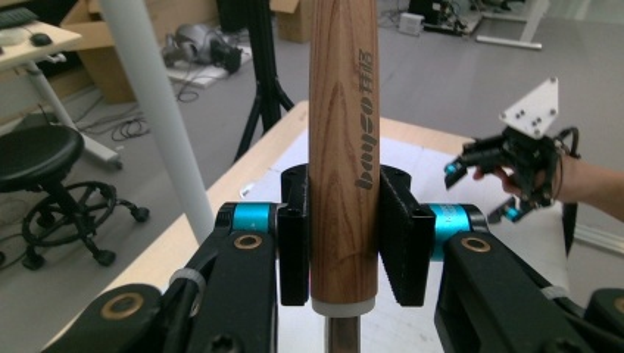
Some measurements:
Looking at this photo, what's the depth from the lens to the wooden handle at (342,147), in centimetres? The camera is 8.9 centimetres from the wooden handle at (342,147).
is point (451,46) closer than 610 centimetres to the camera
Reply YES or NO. YES
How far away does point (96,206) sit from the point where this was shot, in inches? Its depth is about 50.6 inches.
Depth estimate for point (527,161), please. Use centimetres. Depth: 40.4 centimetres.
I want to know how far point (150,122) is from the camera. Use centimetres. I'd say 18.2 centimetres.
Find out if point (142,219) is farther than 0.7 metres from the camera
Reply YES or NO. YES
